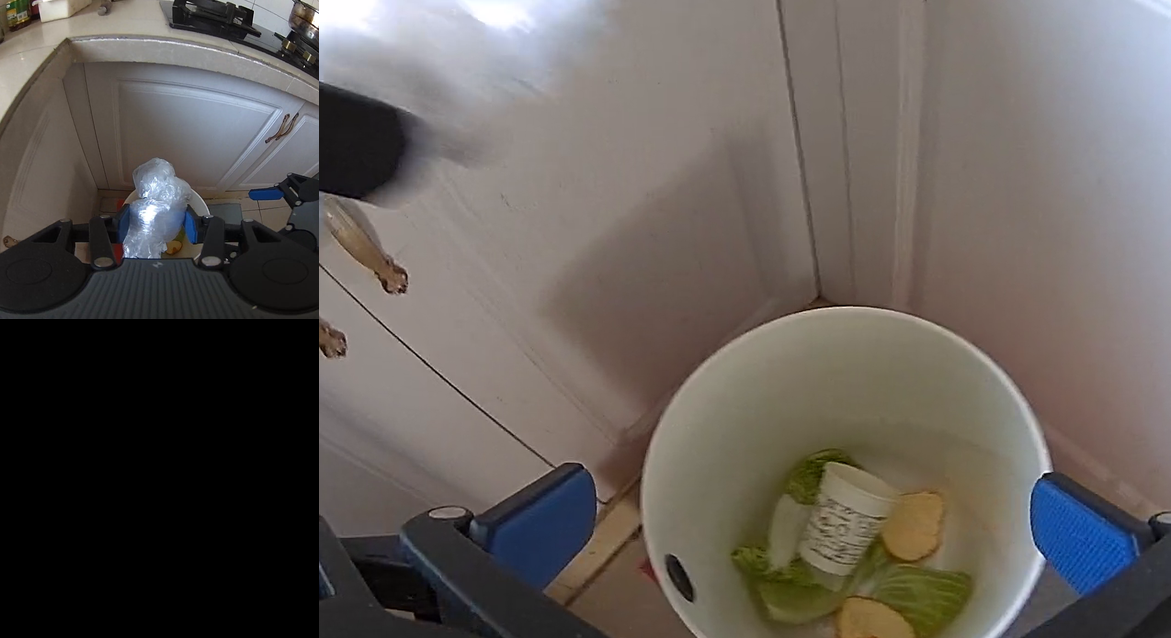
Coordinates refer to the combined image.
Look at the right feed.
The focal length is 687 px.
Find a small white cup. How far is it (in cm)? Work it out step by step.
Location: (848, 517)
Endpoints: (829, 575), (863, 471)
Size in the image = sqrt((863 - 829)**2 + (575 - 471)**2) = 109 px
True size ~ 9.5 cm
Depth = focal length * true size / size in the image = 687 * 9.5 / 109 = 59.9 cm
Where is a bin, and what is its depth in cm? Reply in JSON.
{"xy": [928, 357], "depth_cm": 44.3}
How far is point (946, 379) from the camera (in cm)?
45.2
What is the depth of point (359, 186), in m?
0.100
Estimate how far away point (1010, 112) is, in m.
0.418
